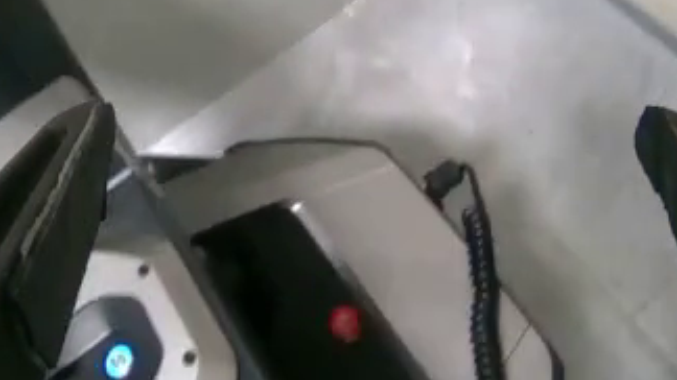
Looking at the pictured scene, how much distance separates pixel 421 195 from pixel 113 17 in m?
0.502

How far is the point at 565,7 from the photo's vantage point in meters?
0.869

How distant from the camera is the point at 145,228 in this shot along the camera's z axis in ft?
1.827

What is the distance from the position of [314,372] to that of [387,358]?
0.254 feet

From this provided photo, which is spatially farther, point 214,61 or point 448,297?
point 214,61

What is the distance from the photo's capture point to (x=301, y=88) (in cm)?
97.6

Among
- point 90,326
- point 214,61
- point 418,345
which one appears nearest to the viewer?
point 90,326

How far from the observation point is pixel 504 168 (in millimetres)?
837

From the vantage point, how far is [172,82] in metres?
1.075

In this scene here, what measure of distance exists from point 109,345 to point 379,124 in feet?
1.615

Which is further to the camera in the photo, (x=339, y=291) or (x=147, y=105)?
(x=147, y=105)

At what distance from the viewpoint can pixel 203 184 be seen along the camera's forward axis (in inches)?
30.04

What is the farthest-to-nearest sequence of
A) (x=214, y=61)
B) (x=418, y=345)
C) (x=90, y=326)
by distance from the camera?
(x=214, y=61), (x=418, y=345), (x=90, y=326)

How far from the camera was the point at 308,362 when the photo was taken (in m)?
0.730

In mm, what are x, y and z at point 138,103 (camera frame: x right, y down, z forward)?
(-318, -139, 1080)

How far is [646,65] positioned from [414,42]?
29.3 centimetres

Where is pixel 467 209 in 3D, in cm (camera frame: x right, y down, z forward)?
(14.3, 2.1, 77.0)

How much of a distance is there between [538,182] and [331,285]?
0.277 meters

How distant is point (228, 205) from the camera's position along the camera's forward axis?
750 millimetres

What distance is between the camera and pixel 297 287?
75.7 centimetres

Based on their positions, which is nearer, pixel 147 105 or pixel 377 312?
pixel 377 312

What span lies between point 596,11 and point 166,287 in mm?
636

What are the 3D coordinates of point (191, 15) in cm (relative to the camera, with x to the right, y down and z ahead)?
(-21.6, -25.6, 98.2)
